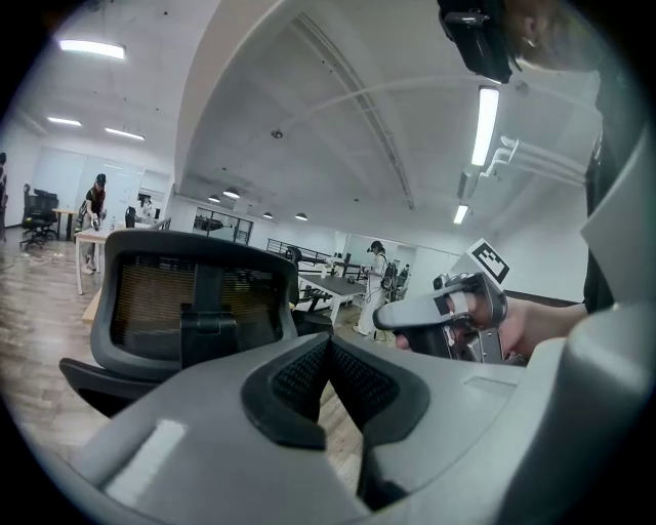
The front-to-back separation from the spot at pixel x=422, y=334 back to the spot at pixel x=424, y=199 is 4.00 m.
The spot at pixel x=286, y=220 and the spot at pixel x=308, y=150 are 3.74 m apart.
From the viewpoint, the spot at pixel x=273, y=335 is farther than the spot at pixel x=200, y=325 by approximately 0.14 m.
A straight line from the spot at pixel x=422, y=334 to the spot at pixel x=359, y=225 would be 6.10 m long.
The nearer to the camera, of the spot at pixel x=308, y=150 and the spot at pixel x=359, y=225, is the spot at pixel x=308, y=150.
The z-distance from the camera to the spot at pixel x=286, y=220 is 6.73 m.
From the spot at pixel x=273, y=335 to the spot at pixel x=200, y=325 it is 0.16 m.
